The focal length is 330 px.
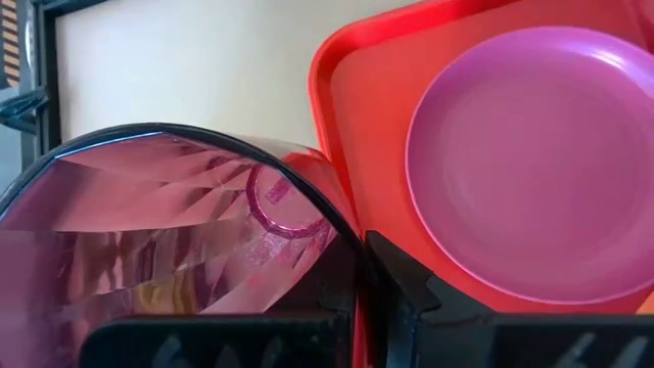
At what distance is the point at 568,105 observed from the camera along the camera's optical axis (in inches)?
12.96

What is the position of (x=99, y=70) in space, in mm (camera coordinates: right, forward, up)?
(-326, 464, 166)

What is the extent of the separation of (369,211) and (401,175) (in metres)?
0.052

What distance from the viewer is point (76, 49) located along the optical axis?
0.477 m

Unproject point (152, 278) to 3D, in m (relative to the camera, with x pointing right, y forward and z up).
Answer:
(-0.076, 0.141, -0.039)

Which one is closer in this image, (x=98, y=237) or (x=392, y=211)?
(x=98, y=237)

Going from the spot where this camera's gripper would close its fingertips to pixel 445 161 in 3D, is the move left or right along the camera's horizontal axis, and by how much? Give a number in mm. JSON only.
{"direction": "right", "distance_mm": 110}

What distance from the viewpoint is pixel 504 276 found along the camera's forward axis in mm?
319

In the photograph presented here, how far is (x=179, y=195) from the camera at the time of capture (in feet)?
0.471

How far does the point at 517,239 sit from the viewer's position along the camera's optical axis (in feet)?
1.054

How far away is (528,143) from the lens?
1.083 ft

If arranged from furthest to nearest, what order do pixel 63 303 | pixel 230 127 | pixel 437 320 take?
pixel 230 127
pixel 63 303
pixel 437 320

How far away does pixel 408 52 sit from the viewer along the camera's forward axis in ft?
1.255

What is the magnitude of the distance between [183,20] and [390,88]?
302 mm

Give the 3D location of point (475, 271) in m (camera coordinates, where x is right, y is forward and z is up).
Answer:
(0.144, 0.325, -0.083)

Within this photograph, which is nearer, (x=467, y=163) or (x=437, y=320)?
(x=437, y=320)

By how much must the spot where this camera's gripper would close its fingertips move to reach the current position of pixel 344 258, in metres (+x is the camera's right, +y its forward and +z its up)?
(-0.006, -0.027, 0.001)

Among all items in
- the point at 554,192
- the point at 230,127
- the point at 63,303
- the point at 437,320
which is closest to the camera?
the point at 437,320

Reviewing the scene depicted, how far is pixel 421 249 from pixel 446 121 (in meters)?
0.138

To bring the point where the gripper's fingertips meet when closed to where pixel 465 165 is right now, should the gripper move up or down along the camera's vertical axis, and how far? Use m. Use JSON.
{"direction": "up", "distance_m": 0.042}

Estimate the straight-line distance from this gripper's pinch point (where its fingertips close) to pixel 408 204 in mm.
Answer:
256

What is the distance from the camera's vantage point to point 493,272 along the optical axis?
321 millimetres

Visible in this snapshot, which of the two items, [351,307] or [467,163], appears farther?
[467,163]

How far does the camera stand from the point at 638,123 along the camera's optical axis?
0.314 meters

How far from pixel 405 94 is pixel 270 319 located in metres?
0.372

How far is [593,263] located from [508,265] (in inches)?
2.79

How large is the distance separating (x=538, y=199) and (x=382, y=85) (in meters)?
0.202
